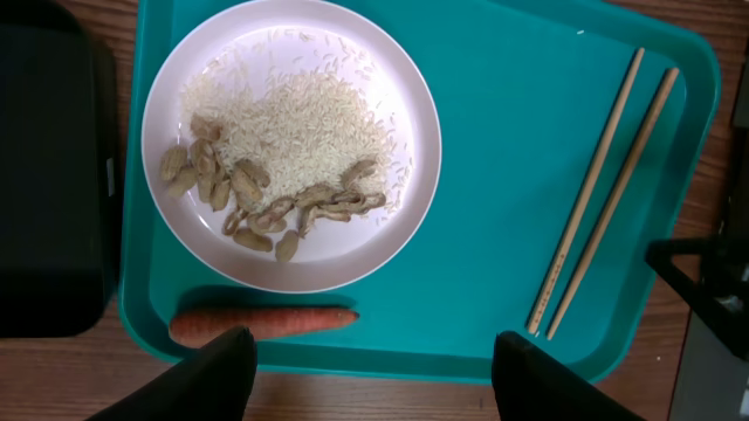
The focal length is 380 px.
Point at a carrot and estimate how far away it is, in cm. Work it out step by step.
Pixel: (199, 325)
Opposite edges: (169, 332), (349, 310)
Size in pixels = √((349 − 169)² + (332 − 310)²) = 181 px
Physical size ≈ 12.2 cm
Depth = focal length × physical size / size in pixels = 380 × 12.2 / 181 = 25.6 cm
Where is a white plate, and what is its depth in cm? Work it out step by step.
Pixel: (274, 35)
Opposite edges: (142, 146), (440, 146)
Size in pixels = 440 − 142 = 298 px
Physical size ≈ 18.5 cm
Depth = focal length × physical size / size in pixels = 380 × 18.5 / 298 = 23.6 cm
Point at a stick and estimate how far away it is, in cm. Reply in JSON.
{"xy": [563, 249], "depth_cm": 30.9}
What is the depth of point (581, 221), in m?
0.31
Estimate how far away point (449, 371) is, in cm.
31.2
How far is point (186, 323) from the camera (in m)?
0.25
